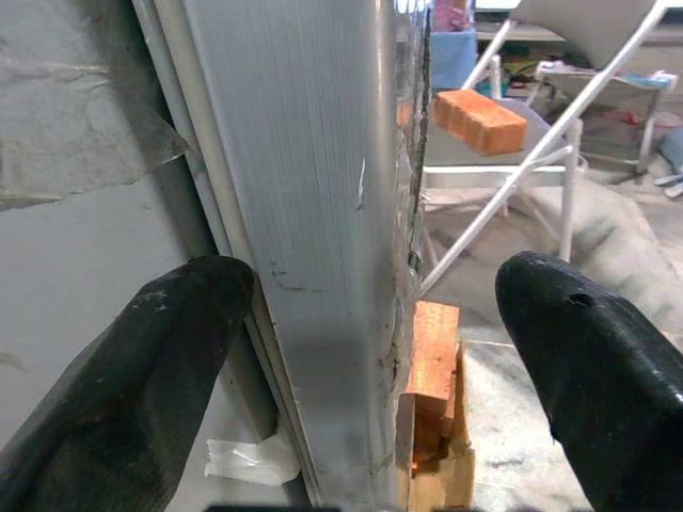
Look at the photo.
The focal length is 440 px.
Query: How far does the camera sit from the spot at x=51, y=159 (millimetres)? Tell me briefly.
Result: From the lens, the spot at x=51, y=159 is about 84 millimetres away.
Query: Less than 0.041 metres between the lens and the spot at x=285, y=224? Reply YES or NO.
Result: NO
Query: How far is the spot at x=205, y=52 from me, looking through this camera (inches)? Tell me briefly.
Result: The range from the camera to the spot at x=205, y=52 is 2.7 inches.
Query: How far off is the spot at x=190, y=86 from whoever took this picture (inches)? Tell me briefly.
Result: Along the camera's viewing axis, the spot at x=190, y=86 is 2.9 inches out.
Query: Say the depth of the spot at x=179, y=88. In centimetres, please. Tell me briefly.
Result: The spot at x=179, y=88 is at a depth of 7.5 centimetres.
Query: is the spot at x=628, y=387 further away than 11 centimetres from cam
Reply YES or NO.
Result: NO
